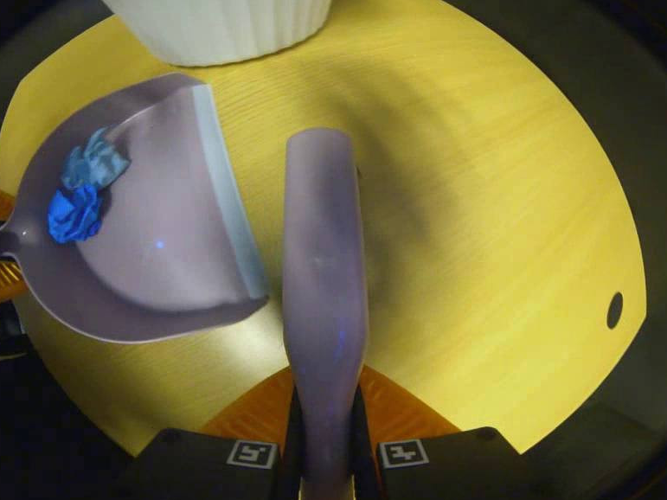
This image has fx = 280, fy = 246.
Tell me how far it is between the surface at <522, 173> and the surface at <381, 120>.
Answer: 0.172 m
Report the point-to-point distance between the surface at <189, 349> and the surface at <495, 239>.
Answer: 0.311 m
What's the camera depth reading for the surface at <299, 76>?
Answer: 0.193 m
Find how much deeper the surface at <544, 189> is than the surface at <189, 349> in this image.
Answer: 0.047 m
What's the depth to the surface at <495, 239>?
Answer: 0.243 m
